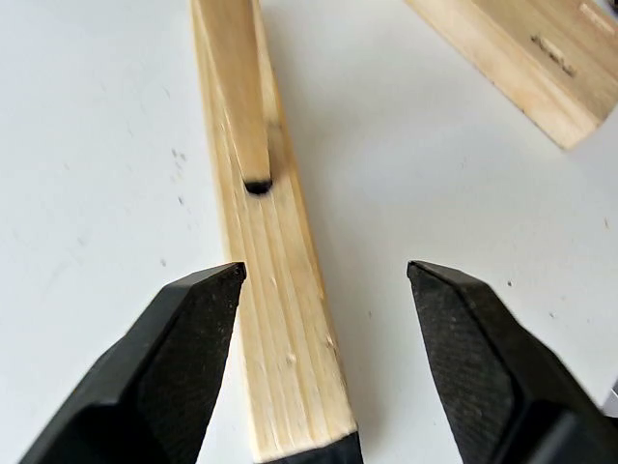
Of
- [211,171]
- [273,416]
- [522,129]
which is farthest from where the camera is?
[522,129]

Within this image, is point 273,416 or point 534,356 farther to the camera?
point 273,416

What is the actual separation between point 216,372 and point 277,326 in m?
0.045

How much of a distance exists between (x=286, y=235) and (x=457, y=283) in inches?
3.34

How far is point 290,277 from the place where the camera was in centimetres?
13.2

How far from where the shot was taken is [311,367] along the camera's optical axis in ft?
0.395

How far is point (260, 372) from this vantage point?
0.117 m

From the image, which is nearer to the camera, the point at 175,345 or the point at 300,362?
the point at 175,345

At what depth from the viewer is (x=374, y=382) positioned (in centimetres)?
12.6

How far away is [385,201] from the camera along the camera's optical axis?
166 mm

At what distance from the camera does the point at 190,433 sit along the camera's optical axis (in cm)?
6.6

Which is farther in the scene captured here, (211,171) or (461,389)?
(211,171)

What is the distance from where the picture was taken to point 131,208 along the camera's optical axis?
0.450 feet

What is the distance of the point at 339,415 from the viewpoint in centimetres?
11.6

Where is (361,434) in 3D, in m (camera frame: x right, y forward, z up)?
(0.018, 0.120, -0.075)

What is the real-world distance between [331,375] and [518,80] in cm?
24.8

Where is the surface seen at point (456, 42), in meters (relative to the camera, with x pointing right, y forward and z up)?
(0.110, 0.233, 0.166)

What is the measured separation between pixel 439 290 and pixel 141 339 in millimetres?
70

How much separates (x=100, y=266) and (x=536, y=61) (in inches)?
11.57

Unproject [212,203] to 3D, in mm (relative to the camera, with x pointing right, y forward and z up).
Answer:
(-53, 147, 24)

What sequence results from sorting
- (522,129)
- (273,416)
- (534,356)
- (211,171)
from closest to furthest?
1. (534,356)
2. (273,416)
3. (211,171)
4. (522,129)

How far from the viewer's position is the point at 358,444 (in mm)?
117

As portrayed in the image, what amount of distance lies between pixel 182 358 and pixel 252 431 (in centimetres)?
6.6
